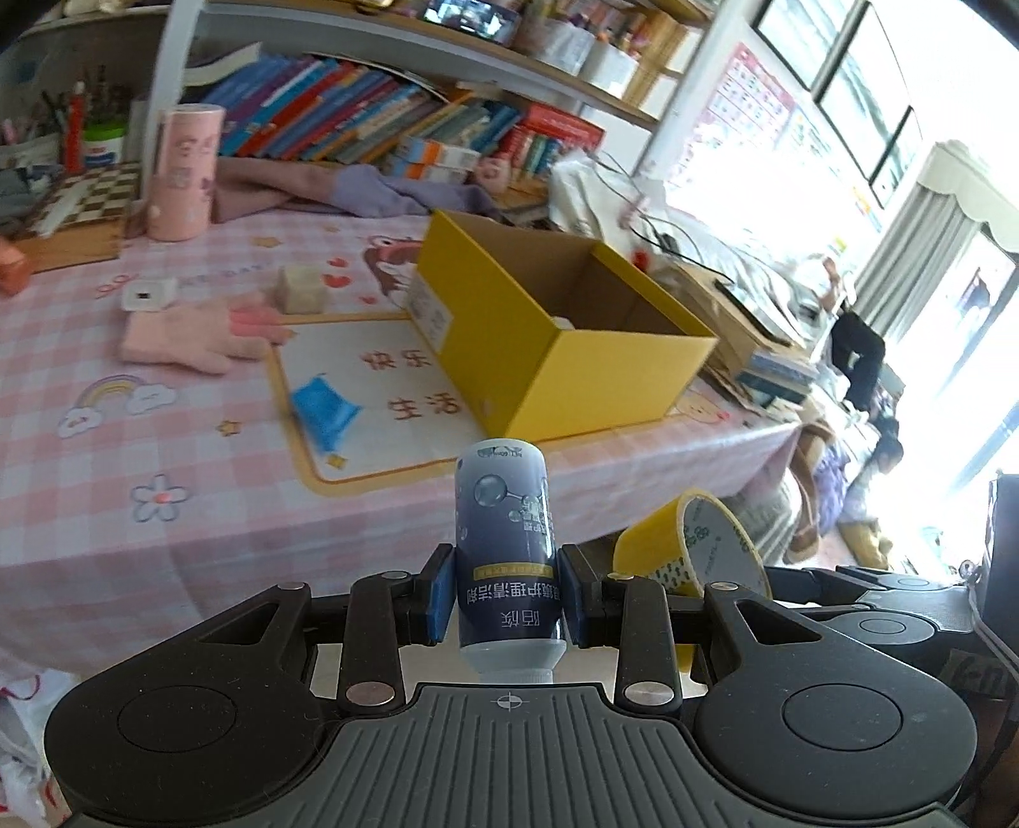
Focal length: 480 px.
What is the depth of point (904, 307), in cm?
261.9
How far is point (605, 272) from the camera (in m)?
0.54
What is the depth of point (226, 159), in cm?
49.2
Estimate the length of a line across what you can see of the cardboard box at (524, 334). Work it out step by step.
Real size ≈ 29.4 cm
Edges: (410, 311), (698, 369)
Size in pixels = √((698 − 410)² + (369 − 311)²) = 294 px
